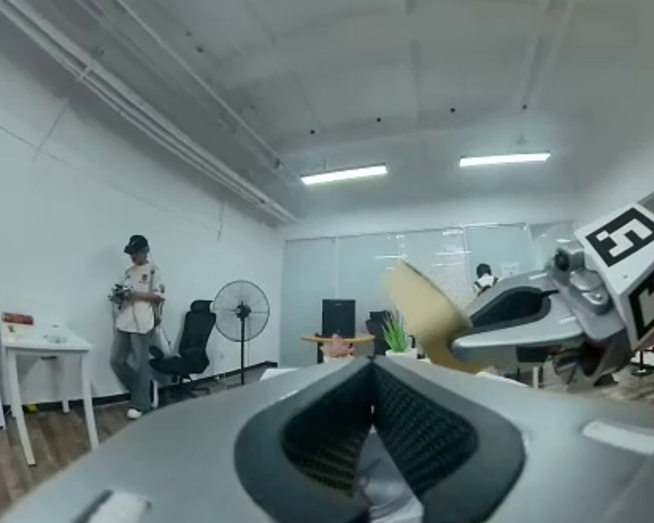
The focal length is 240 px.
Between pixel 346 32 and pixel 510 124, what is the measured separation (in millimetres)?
2900

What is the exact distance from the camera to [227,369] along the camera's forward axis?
3523 mm

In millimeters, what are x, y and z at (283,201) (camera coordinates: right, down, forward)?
(-893, -1194, 4766)

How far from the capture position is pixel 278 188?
463.6cm

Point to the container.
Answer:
(424,302)

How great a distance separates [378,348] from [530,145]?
448.6 centimetres

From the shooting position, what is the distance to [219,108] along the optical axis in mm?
2884

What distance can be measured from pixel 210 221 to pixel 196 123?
1393 mm

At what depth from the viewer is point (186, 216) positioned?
312.5cm

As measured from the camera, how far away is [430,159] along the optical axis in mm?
3944

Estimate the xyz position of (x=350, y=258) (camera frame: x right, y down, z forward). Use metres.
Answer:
(0.412, -0.056, 4.350)

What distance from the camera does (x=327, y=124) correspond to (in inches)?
138.27

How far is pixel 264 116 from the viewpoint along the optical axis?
342.0cm

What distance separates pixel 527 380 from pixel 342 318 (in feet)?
9.068

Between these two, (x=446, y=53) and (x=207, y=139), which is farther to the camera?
(x=207, y=139)

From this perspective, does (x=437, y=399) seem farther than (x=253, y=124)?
No

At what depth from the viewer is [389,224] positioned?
422.4 centimetres

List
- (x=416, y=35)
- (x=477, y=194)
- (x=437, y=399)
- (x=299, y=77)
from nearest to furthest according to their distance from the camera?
(x=437, y=399) < (x=416, y=35) < (x=299, y=77) < (x=477, y=194)
